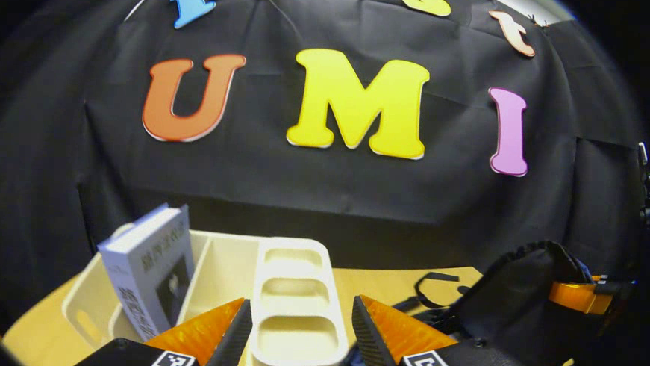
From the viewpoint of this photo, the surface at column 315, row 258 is 32.0 cm away.
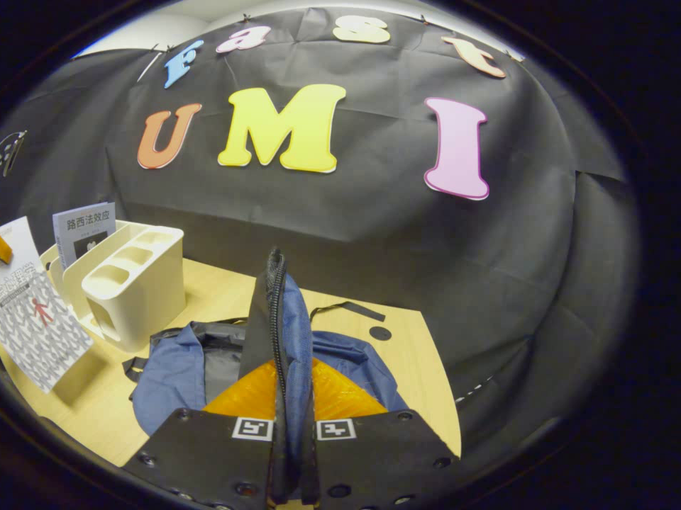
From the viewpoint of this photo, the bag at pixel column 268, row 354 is 12.9 cm away.
